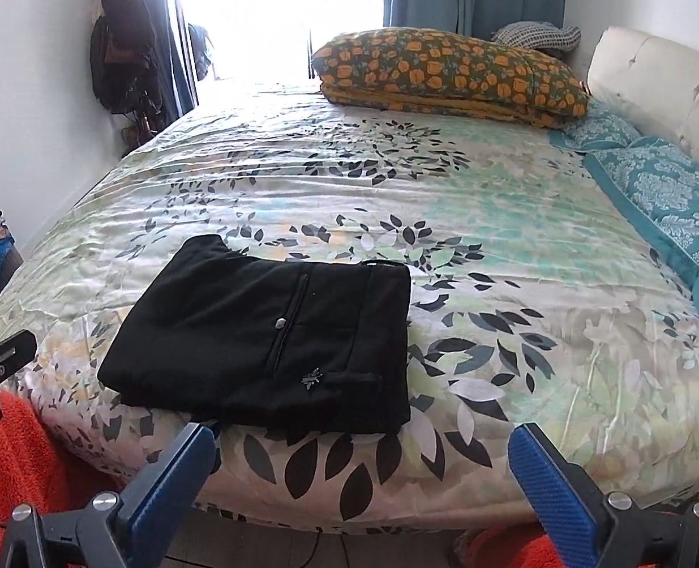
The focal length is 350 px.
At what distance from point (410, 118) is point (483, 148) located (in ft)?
0.969

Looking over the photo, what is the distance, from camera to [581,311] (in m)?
0.408

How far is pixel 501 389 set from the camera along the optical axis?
33.1 centimetres

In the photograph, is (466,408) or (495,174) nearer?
(466,408)

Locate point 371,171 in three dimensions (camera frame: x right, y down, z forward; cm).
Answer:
(4.7, -24.7, 73.6)

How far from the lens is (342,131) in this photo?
93.4 centimetres

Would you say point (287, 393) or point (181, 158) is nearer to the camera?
point (287, 393)

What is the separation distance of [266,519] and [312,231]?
0.419m

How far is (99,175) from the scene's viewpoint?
6.864ft

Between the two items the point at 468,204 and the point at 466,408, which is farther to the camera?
the point at 468,204

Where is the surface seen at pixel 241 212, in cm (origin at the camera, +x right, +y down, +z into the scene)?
(-19.6, -13.3, 60.8)

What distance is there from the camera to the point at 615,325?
38.4cm

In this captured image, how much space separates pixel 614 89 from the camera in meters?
0.977

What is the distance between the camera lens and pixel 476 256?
50.9 cm

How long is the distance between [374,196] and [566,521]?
0.626m

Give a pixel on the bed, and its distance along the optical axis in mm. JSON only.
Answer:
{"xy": [553, 287], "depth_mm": 449}

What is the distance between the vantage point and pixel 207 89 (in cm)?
286.1

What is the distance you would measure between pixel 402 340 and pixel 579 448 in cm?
22.1
